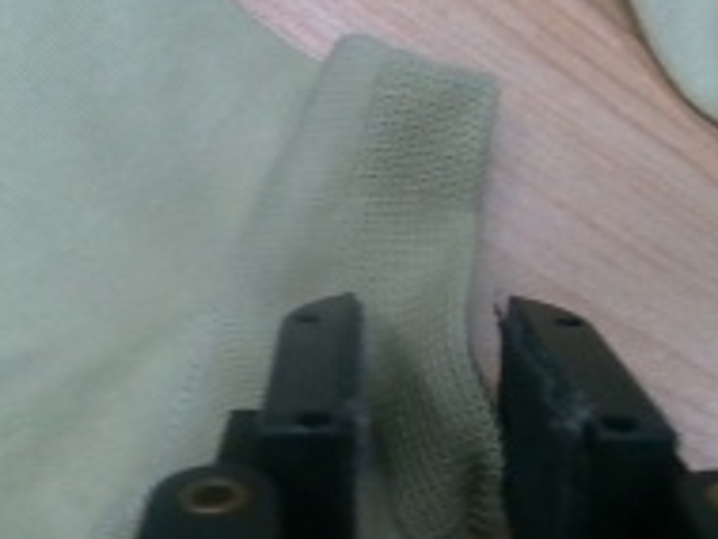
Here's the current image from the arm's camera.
is the sock at (112, 165) closer than 2.4 inches to the camera Answer: No.
Which object has the greater depth, pixel (96, 138) or pixel (408, 389)? Answer: pixel (96, 138)
So how far is pixel (427, 146) from the sock at (112, 165) in inches? Just the number. Answer: 2.0
What's the range from the camera to pixel (427, 146) in inches? Just the number. Answer: 4.1
